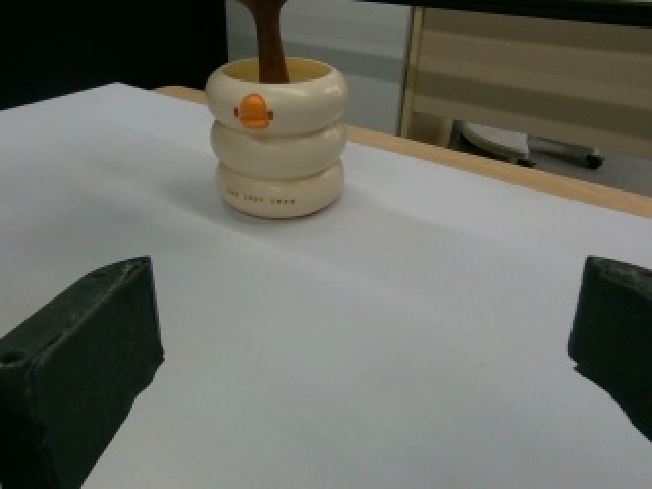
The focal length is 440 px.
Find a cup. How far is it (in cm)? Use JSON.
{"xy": [276, 139], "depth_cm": 29.7}
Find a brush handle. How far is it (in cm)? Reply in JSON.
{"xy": [269, 35], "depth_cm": 30.2}
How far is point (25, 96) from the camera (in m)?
0.93
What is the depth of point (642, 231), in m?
0.33
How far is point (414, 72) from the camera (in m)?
1.44
